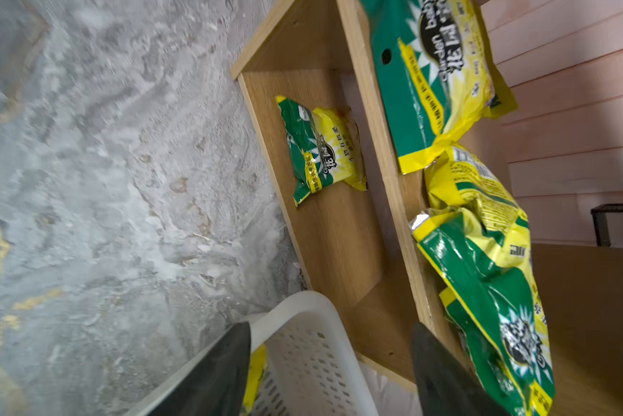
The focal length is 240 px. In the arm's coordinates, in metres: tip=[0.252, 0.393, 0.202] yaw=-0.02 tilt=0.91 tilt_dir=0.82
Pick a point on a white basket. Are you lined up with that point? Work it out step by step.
White basket: pixel (314, 382)
Spot straight below the gripper: (207, 278)
Error right in the image ≈ 0.099 m
Error up in the image ≈ -0.100 m
Image right, in the arm's axes = (cos(yaw), sin(yaw)) = (cos(-0.02), sin(-0.02)) = (1.000, -0.020)
Image up, in the arm's axes = (-sin(yaw), cos(yaw)) = (0.020, 1.000)
Move = error right × image right + error up × image up = 0.099 × (1.000, -0.020) + (-0.100) × (0.020, 1.000) = (0.097, -0.102) m
Target = tip + move = (0.252, 0.393) + (0.097, -0.102) = (0.349, 0.291) m
Distance to move = √(0.097² + (-0.102)²) = 0.141 m
Lined up (within 0.02 m)? 0.141 ≥ 0.02, so no
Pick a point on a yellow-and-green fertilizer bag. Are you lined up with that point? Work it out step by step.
Yellow-and-green fertilizer bag: pixel (472, 238)
Spot straight below the gripper: (207, 278)
Error right in the image ≈ 0.083 m
Error up in the image ≈ 0.036 m
Image right, in the arm's axes = (cos(yaw), sin(yaw)) = (cos(-0.02), sin(-0.02)) = (1.000, -0.020)
Image up, in the arm's axes = (-sin(yaw), cos(yaw)) = (0.020, 1.000)
Move = error right × image right + error up × image up = 0.083 × (1.000, -0.020) + 0.036 × (0.020, 1.000) = (0.084, 0.034) m
Target = tip + move = (0.252, 0.393) + (0.084, 0.034) = (0.336, 0.427) m
Distance to move = √(0.084² + 0.034²) = 0.091 m
Lined up (within 0.02 m)? 0.091 ≥ 0.02, so no
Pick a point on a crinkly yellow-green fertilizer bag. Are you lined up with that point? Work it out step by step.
Crinkly yellow-green fertilizer bag: pixel (443, 87)
Spot straight below the gripper: (207, 278)
Error right in the image ≈ 0.067 m
Error up in the image ≈ 0.118 m
Image right, in the arm's axes = (cos(yaw), sin(yaw)) = (cos(-0.02), sin(-0.02)) = (1.000, -0.020)
Image up, in the arm's axes = (-sin(yaw), cos(yaw)) = (0.020, 1.000)
Move = error right × image right + error up × image up = 0.067 × (1.000, -0.020) + 0.118 × (0.020, 1.000) = (0.069, 0.117) m
Target = tip + move = (0.252, 0.393) + (0.069, 0.117) = (0.321, 0.510) m
Distance to move = √(0.069² + 0.117²) = 0.136 m
Lined up (within 0.02 m)? 0.136 ≥ 0.02, so no
